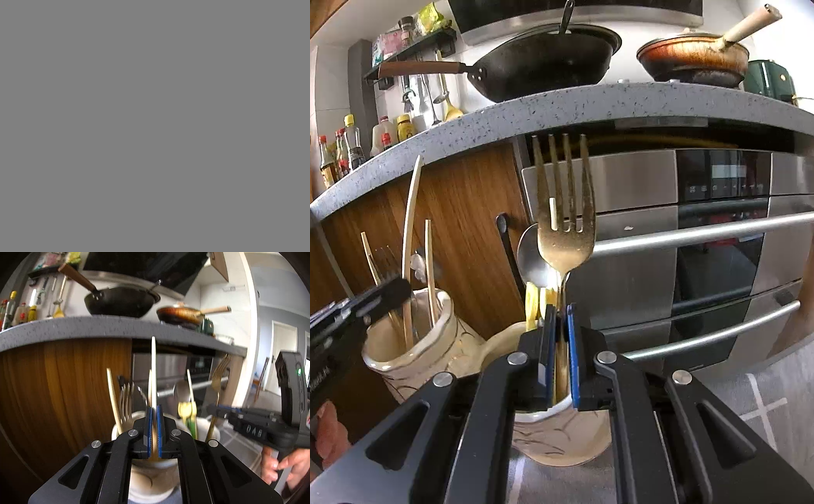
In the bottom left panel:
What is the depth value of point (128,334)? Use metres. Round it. 0.23
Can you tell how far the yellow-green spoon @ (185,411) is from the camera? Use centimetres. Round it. 19
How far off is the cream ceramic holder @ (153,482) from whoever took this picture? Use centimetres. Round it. 8
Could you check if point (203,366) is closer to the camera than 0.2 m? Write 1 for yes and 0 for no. 0
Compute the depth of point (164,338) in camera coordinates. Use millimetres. 288
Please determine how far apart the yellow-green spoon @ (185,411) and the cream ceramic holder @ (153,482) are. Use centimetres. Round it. 13
